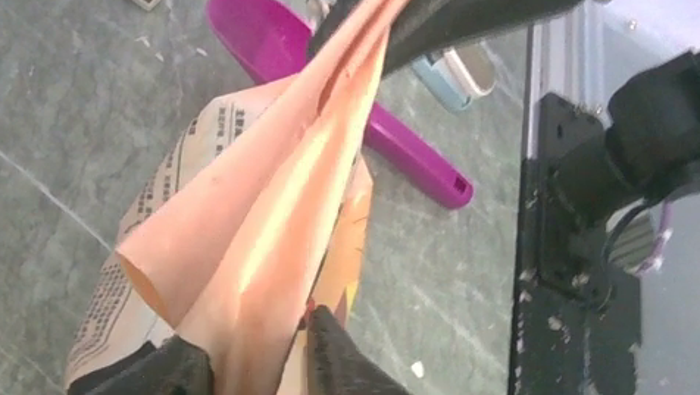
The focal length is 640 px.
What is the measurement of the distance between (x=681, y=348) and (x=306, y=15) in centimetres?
41.6

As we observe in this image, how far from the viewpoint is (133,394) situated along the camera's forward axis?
3.38 inches

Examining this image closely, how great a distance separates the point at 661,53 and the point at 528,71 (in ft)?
0.741

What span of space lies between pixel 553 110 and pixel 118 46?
384 millimetres

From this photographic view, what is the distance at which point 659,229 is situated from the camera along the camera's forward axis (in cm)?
59.1

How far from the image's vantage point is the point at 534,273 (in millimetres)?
504

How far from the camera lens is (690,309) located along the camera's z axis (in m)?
0.578

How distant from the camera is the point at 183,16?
45.4 centimetres

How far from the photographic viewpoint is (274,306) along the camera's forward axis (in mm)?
126

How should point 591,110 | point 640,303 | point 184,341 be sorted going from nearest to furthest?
1. point 184,341
2. point 640,303
3. point 591,110

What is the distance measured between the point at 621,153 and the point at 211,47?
0.312 meters

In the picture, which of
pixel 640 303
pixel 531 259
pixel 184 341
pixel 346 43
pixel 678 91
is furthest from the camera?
pixel 640 303

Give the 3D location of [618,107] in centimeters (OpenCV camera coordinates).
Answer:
(19.3, -6.4, 48.2)

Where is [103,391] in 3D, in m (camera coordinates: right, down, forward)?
(-0.036, 0.028, 0.087)

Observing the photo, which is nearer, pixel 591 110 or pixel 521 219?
pixel 521 219

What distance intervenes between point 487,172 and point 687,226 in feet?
0.774

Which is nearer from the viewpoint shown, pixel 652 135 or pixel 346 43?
pixel 346 43

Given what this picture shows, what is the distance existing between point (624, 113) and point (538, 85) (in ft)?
0.483

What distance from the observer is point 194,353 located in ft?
0.357

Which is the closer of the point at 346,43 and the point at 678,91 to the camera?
the point at 346,43

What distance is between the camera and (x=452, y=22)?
0.573ft

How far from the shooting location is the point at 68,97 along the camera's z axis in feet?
1.256

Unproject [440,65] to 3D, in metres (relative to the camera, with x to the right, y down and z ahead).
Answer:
(0.071, -0.105, 0.527)
